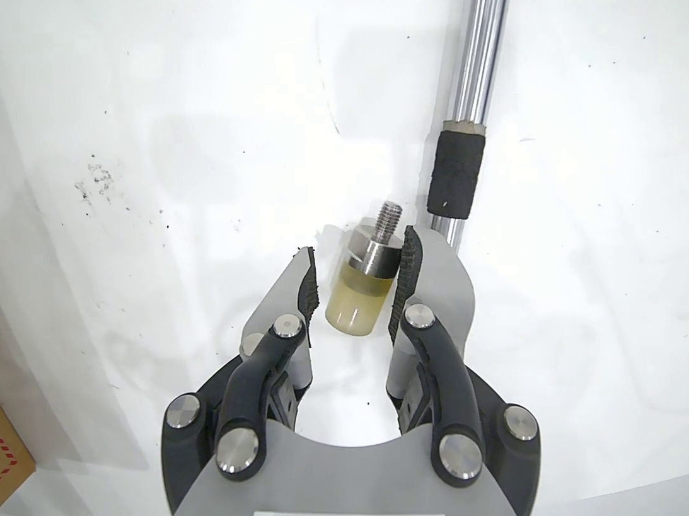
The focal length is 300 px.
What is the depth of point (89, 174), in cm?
14.8
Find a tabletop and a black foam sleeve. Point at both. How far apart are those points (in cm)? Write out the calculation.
Tabletop: at (162, 79), depth ≈ 13.1 cm
Black foam sleeve: at (456, 167), depth ≈ 11.6 cm
Difference across the image ≈ 13.2 cm
Depth difference = 13.1 − 11.6 = 1.5 cm
Total distance = √(difference across the image² + depth difference²) = √(13.2² + 1.5²) = 13.3 cm
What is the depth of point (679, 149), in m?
0.120
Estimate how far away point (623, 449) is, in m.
0.172
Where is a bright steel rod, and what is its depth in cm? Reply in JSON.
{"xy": [485, 16], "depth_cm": 10.5}
